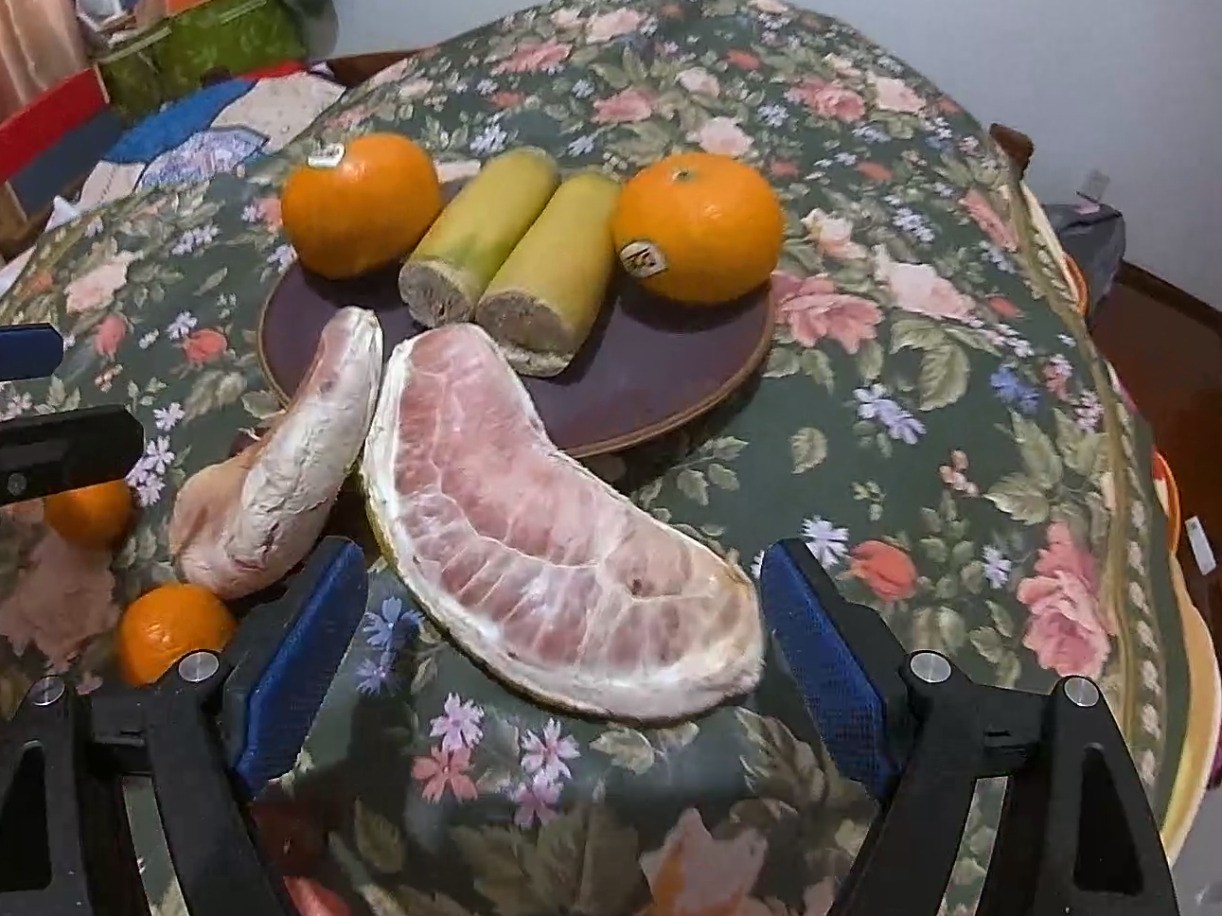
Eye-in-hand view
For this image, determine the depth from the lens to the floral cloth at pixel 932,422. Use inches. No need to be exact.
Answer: 7 inches
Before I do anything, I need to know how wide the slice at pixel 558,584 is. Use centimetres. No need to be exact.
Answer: 5 centimetres
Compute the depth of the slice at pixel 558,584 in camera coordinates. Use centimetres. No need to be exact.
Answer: 12 centimetres
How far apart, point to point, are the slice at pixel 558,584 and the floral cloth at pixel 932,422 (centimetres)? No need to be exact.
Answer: 15 centimetres
